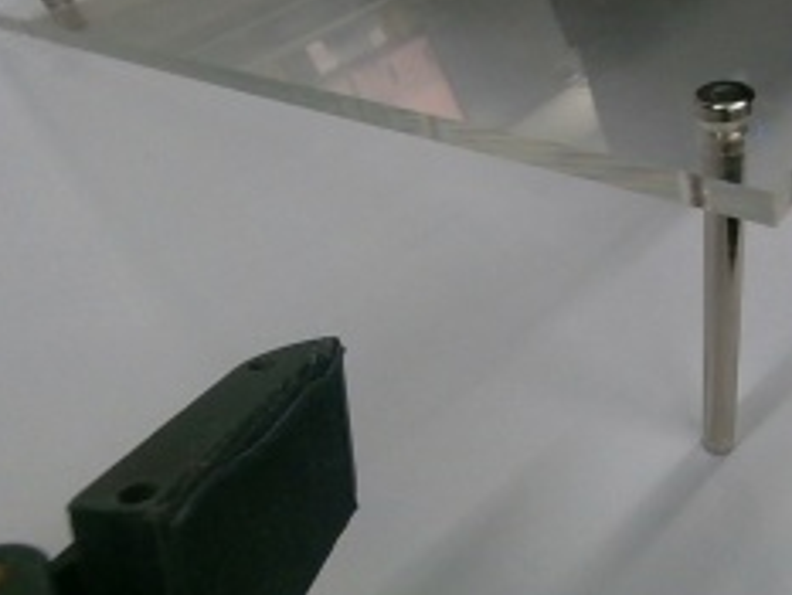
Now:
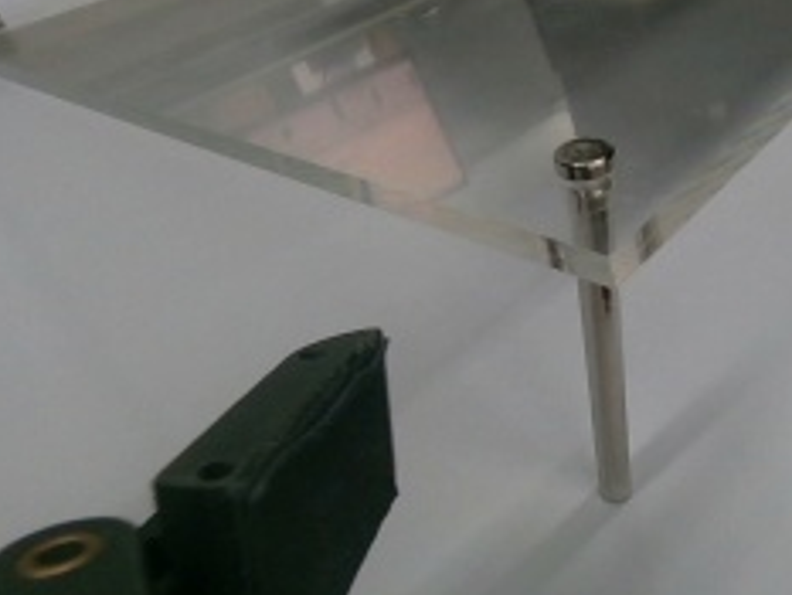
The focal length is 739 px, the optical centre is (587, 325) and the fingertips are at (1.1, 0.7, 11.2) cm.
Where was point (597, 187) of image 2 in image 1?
[735, 129]
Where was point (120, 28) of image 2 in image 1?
out of view
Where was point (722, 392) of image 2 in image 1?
out of view
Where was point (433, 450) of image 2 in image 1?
[533, 402]
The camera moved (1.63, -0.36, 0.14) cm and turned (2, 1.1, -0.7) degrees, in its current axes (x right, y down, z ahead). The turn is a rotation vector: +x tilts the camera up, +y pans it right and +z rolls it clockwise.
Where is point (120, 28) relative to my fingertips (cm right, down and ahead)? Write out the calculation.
Same point in image 1: out of view, so can't triangulate
Depth ≈ 23.3 cm
Right of the camera ≈ -14.9 cm
Down from the camera ≈ -9.5 cm
Offset = (right, down, depth) - fingertips = (-14.9, -9.5, 23.3) - (1.1, 0.7, 11.2) = (-16.0, -10.2, 12.1) cm
Would the fingertips close on that exact spot? no
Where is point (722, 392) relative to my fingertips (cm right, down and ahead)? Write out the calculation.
Same point in image 1: out of view, so can't triangulate
Depth ≈ 15.2 cm
Right of the camera = (x - centre x) × depth / focal length = (722 - 587) × 15.2 / 739 = 2.8 cm
Down from the camera = (y - centre y) × depth / focal length = (392 - 325) × 15.2 / 739 = 1.4 cm
Offset = (right, down, depth) - fingertips = (2.8, 1.4, 15.2) - (1.1, 0.7, 11.2) = (1.7, 0.7, 4.0) cm
Would the fingertips close on that exact spot? no
